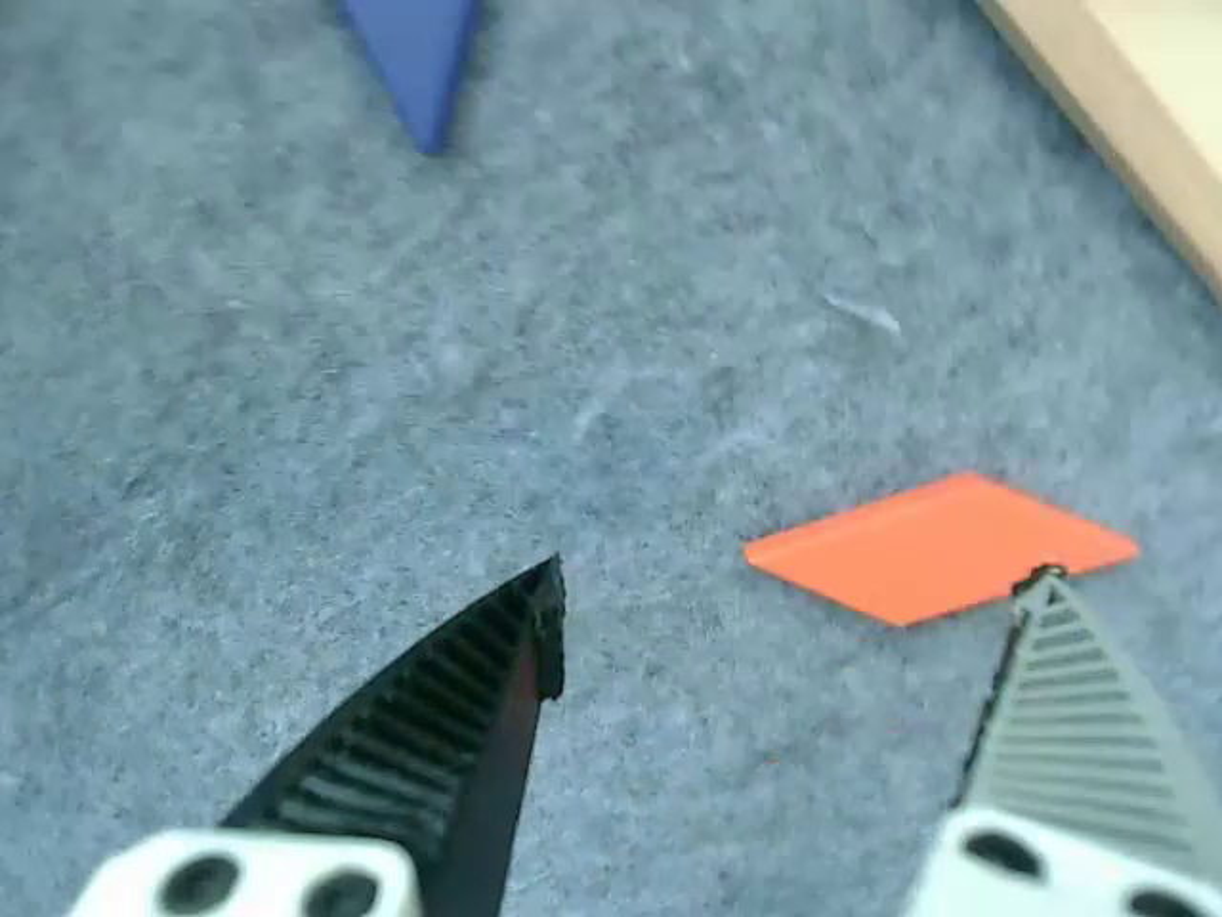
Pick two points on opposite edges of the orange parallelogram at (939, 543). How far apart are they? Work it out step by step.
True size ≈ 2.6 cm
Edges: (922, 486), (959, 611)
Size in the image = √((959 − 922)² + (611 − 486)²) = 130 px
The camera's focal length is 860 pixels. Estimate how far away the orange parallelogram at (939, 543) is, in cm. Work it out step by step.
Distance = focal length × true size ÷ size in the image = 860 × 2.6 ÷ 130 = 17.2 cm
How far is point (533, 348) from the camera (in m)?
0.175
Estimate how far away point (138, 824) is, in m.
0.223
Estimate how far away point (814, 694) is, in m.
0.192
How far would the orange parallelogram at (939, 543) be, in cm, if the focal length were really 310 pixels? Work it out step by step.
Distance = focal length × true size ÷ size in the image = 310 × 2.6 ÷ 130 = 6.2 cm
